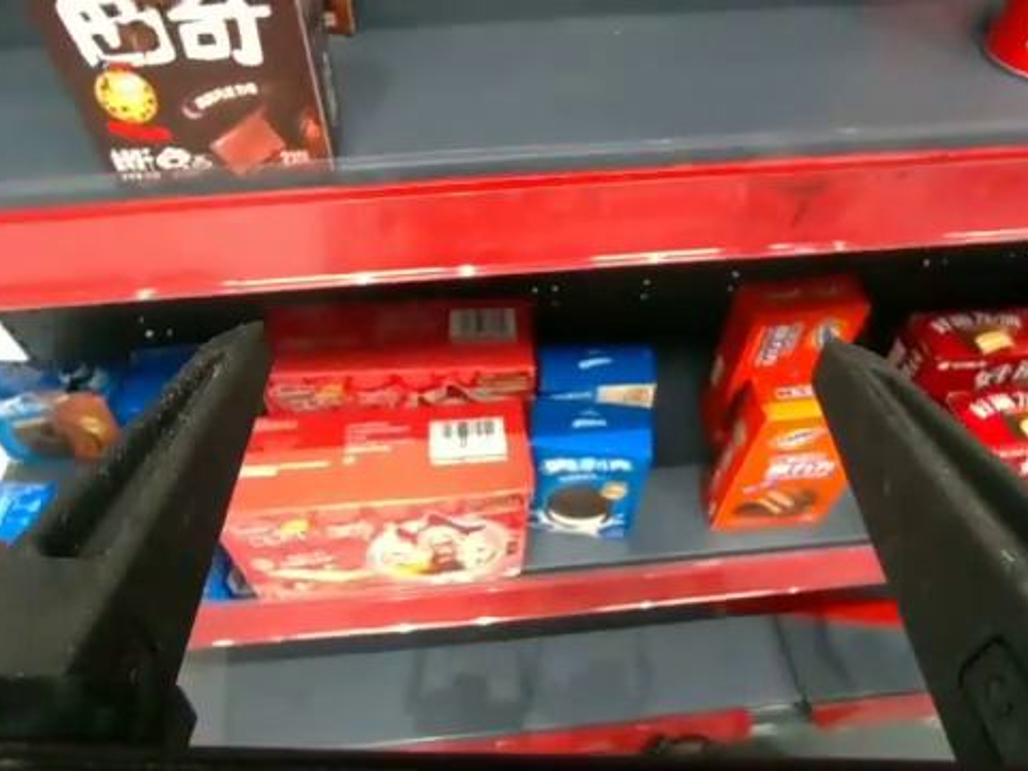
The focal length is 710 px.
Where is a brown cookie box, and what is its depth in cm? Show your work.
Location: (185, 78)
Opposite edges: (71, 89), (328, 89)
Apparent size = 328 - 71 = 257 px
Actual size ≈ 9.3 cm
Distance from the camera = focal length × actual size / apparent size = 710 × 9.3 / 257 = 25.7 cm
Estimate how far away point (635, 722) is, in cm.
94.4
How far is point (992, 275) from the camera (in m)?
0.71
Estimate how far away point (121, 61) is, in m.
0.25
